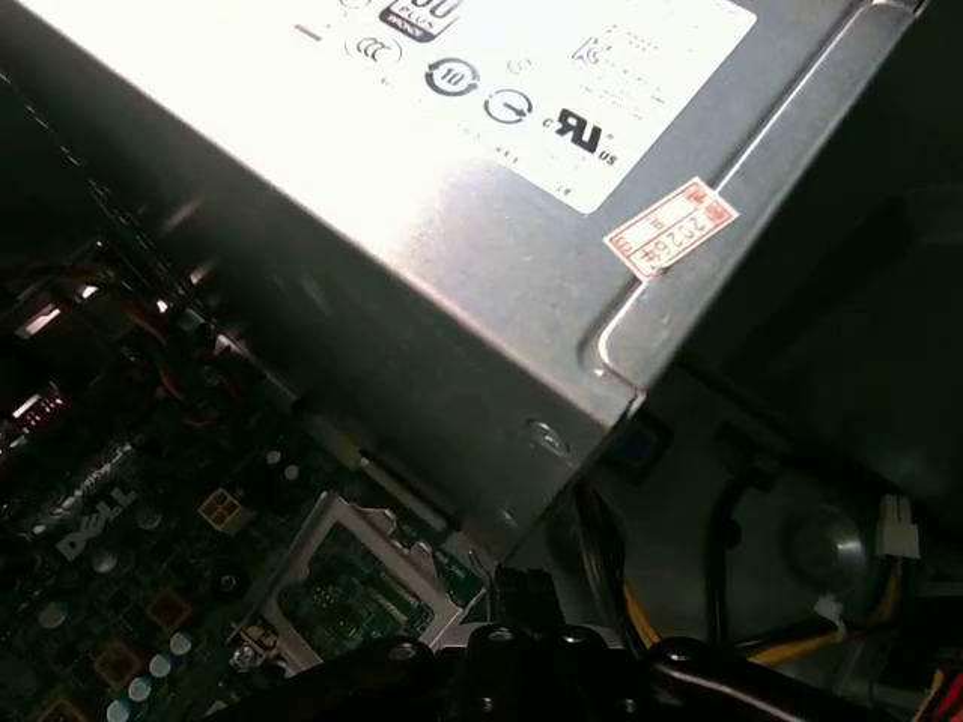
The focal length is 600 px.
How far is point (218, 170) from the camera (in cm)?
7.6
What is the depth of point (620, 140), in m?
0.070
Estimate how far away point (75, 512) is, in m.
0.187
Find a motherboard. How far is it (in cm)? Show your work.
Location: (215, 560)
Edges: (36, 557), (471, 557)
Size in pixels = 471 - 36 = 435 px
Physical size ≈ 13.4 cm
Depth = focal length · physical size / size in pixels = 600 · 13.4 / 435 = 18.5 cm
